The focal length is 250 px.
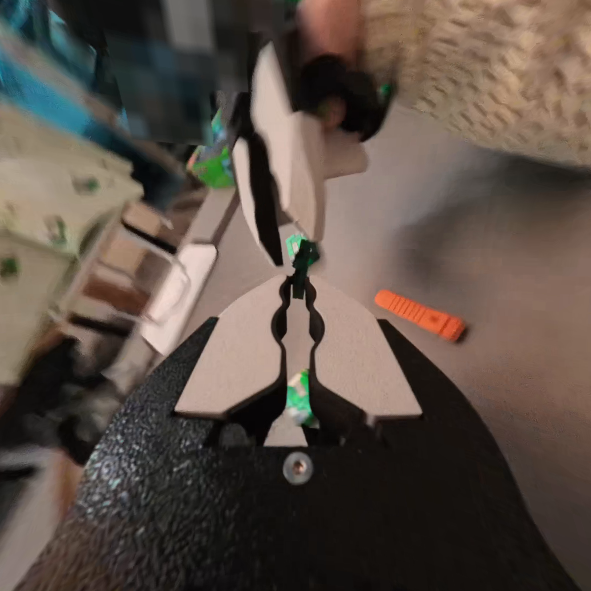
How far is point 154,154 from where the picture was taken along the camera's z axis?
122.11 inches

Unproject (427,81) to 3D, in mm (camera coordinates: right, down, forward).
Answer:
(82, -133, 154)

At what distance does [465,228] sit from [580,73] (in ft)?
0.34

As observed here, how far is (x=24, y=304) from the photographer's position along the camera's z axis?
33.6 cm

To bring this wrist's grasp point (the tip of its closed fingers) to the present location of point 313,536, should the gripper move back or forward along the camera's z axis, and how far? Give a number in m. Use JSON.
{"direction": "back", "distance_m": 0.103}

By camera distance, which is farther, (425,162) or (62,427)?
(62,427)

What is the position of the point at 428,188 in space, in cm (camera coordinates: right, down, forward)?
(13.0, -10.5, 24.4)

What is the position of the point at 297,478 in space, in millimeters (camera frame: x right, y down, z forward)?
(0, 39, 53)

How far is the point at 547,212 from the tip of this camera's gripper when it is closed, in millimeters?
187

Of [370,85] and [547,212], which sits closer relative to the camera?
[370,85]

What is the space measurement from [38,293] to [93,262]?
0.253 ft

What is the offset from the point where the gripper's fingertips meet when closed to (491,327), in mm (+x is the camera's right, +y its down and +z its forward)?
(135, 31, 28)

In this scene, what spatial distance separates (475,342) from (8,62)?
451.9cm

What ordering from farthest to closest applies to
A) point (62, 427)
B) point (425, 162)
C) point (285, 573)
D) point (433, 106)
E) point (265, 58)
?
point (62, 427), point (425, 162), point (433, 106), point (265, 58), point (285, 573)

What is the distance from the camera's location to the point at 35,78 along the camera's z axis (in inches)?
103.70

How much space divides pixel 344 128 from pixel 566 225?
0.16 metres

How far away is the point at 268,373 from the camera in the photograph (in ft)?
0.24

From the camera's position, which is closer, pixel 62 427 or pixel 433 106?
pixel 433 106

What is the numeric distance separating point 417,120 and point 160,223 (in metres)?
3.92

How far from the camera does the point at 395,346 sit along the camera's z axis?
3.30 inches

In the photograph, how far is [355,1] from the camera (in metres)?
0.13

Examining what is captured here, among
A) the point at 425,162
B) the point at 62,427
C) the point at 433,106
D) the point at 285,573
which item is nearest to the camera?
the point at 285,573

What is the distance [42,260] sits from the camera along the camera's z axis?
34.8 cm

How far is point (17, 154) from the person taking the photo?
35.7cm

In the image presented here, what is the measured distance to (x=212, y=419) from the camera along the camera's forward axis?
0.06m

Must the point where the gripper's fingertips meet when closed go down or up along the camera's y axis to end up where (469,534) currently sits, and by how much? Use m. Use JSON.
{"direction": "down", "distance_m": 0.049}

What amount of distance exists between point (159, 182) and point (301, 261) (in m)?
4.29
